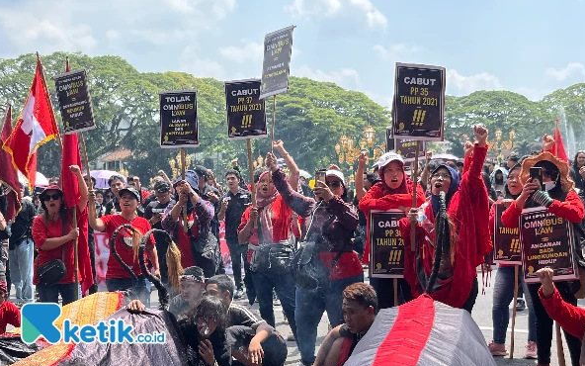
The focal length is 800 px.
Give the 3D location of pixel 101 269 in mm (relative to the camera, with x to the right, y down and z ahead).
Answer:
(-2609, 1180, 10855)

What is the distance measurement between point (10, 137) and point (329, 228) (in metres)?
4.39

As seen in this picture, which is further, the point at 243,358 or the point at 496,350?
the point at 496,350

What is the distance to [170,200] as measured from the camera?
10053mm

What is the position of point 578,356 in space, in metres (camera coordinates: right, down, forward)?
(2.17, 1.32, 6.04)

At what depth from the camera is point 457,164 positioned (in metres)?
11.4

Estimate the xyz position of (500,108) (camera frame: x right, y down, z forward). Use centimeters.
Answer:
(1921, -689, 7353)

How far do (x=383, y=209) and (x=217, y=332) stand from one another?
6.40ft

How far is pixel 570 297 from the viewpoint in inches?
247

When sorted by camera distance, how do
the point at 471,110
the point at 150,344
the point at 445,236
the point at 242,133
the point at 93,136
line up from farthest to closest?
the point at 471,110
the point at 93,136
the point at 242,133
the point at 445,236
the point at 150,344

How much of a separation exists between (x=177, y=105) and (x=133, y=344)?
496 cm

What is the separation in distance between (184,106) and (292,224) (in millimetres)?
1910

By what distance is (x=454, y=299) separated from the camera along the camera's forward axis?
227 inches

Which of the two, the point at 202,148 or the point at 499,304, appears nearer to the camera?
the point at 499,304

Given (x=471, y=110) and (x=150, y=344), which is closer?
(x=150, y=344)

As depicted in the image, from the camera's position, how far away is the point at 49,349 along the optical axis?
468cm

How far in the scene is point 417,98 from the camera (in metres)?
6.65

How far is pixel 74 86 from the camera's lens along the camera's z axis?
28.8ft

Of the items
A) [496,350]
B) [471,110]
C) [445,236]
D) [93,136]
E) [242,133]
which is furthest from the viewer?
[471,110]

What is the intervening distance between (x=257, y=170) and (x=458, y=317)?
5.46 meters

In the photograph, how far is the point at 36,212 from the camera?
40.4ft

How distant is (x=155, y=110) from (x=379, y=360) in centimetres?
5276

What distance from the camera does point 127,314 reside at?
16.3 feet
